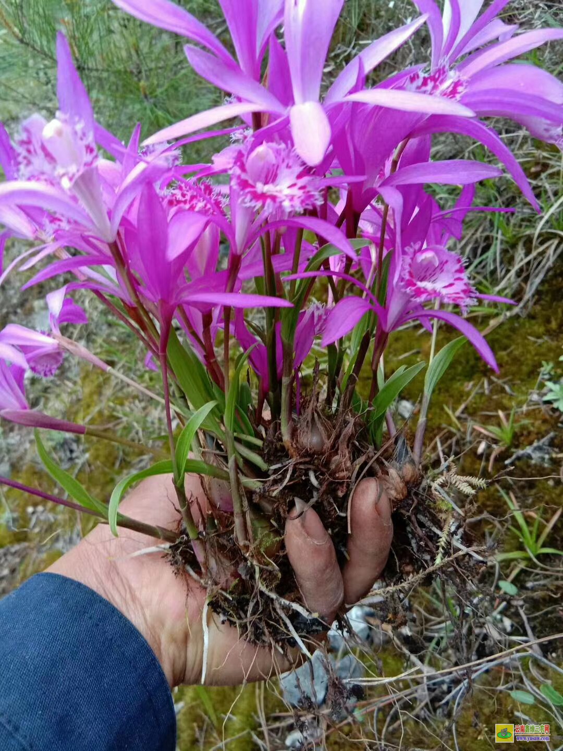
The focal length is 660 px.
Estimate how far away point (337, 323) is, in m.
0.28
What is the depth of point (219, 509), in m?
0.36
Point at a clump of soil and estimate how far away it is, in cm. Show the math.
Position in the image: (323, 491)
Endpoints: (211, 602), (409, 455)
Apparent size = sqrt((409 - 211)**2 + (602 - 455)**2) = 247 px
Physical size ~ 13.0 cm
Depth = focal length * physical size / apparent size = 660 * 13.0 / 247 = 34.7 cm
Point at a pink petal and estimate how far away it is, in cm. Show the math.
Position in the image: (409, 102)
Endpoints: (342, 97), (472, 109)
Apparent size = sqrt((472 - 342)**2 + (109 - 97)**2) = 131 px
Physical size ~ 4.5 cm
Depth = focal length * physical size / apparent size = 660 * 4.5 / 131 = 22.7 cm
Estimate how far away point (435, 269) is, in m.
0.29
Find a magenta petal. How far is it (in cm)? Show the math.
Position in the image: (203, 121)
Endpoints: (143, 142), (266, 107)
Apparent size = sqrt((266 - 143)**2 + (142 - 107)**2) = 128 px
Physical size ~ 4.6 cm
Depth = focal length * physical size / apparent size = 660 * 4.6 / 128 = 23.7 cm
